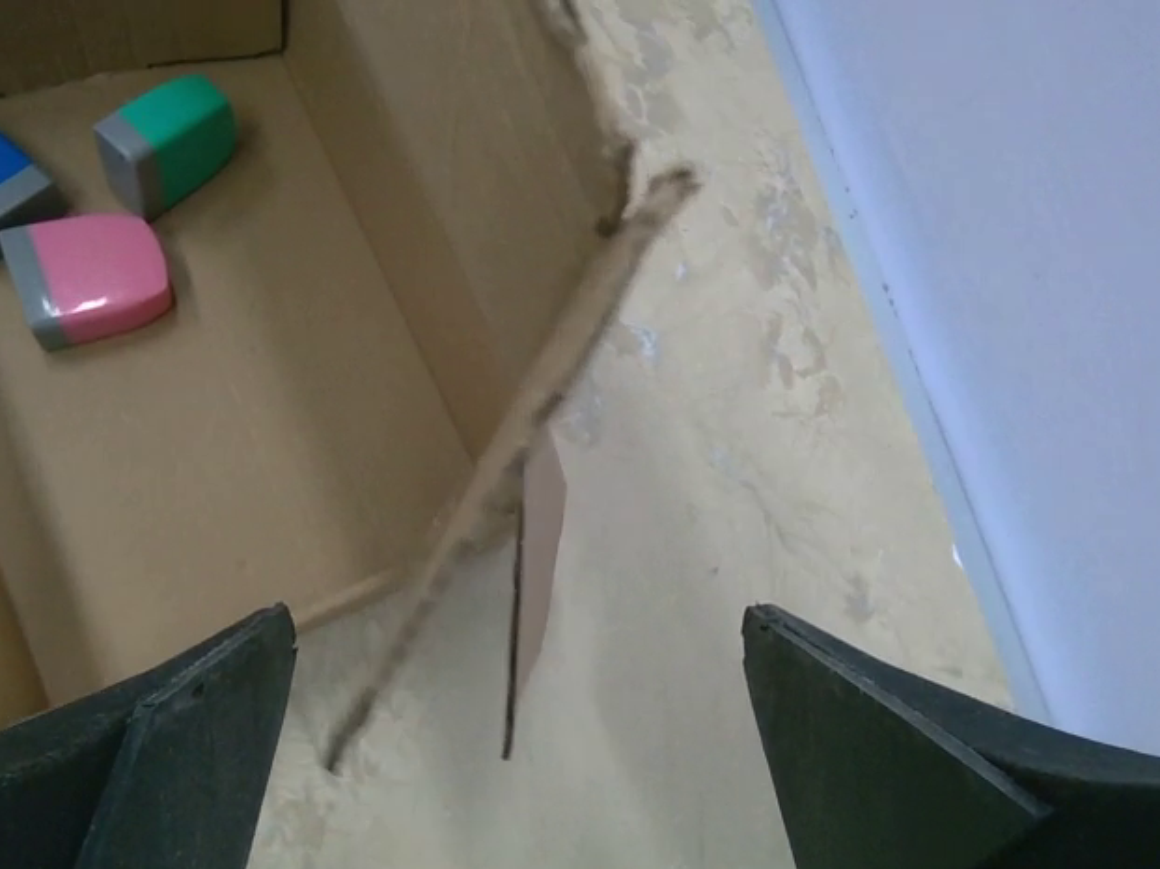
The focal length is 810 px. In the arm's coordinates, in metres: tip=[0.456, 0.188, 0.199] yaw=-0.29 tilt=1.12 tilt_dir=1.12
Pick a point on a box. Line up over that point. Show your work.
Box: pixel (170, 476)
Spot straight below the gripper: (377, 649)
Offset right in the picture ≈ -0.082 m
Offset up in the picture ≈ 0.064 m
Picture right, in the arm's axes = (cos(yaw), sin(yaw)) = (cos(-0.29), sin(-0.29)) = (0.958, -0.286)
Picture up, in the arm's axes = (-sin(yaw), cos(yaw)) = (0.286, 0.958)
Move = offset right × picture right + offset up × picture up = -0.082 × (0.958, -0.286) + 0.064 × (0.286, 0.958) = (-0.060, 0.085) m
New position = tip + move = (0.456, 0.188) + (-0.060, 0.085) = (0.396, 0.273) m
Length of the move = √((-0.060)² + 0.085²) = 0.104 m
Lined up before the move (within 0.02 m)? 0.104 ≥ 0.02, so no
